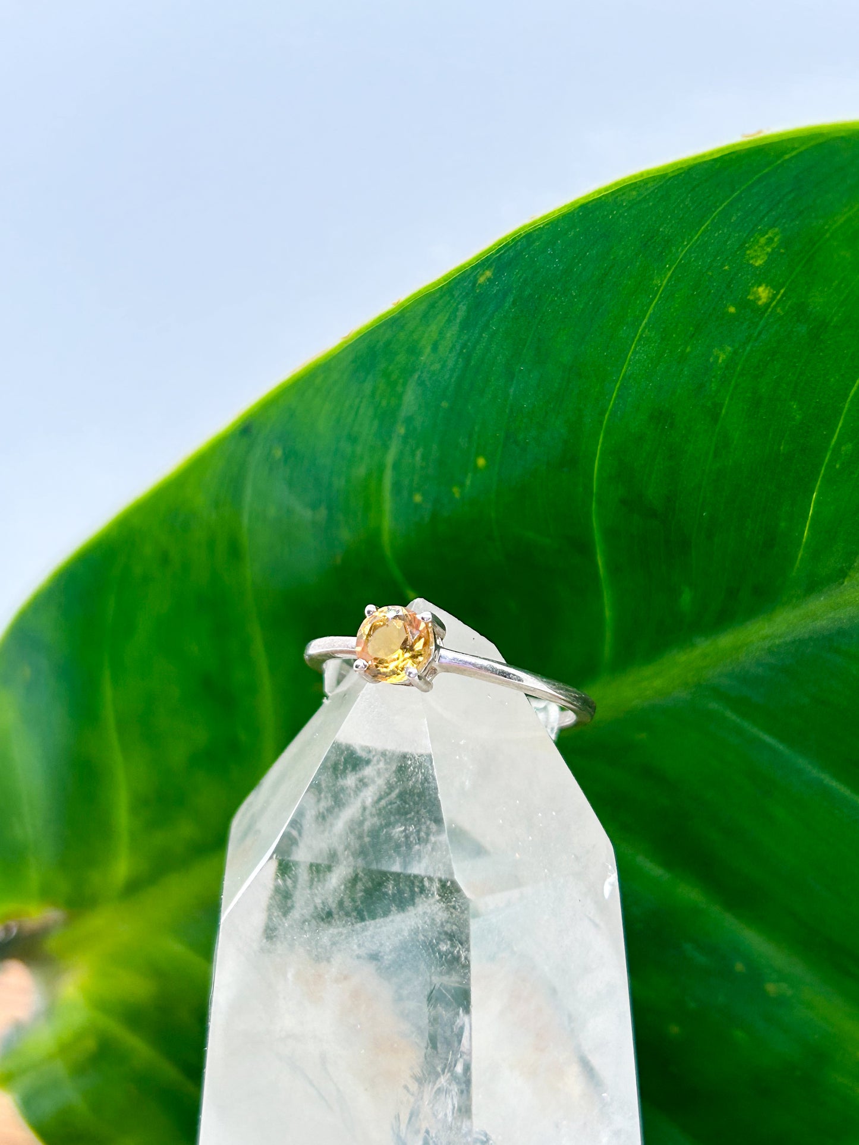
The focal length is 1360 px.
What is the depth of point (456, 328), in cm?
10.4
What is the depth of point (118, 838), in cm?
11.5
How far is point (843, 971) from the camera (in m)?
0.095
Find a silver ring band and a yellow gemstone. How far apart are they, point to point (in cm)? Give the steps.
Silver ring band: pixel (477, 671), depth ~ 9.2 cm
Yellow gemstone: pixel (394, 643), depth ~ 9.2 cm
Difference across the image ~ 0.6 cm
Depth difference = 9.2 - 9.2 = 0.0 cm
Distance = sqrt(difference across the image**2 + depth difference**2) = sqrt(0.6**2 + 0.0**2) = 0.6 cm
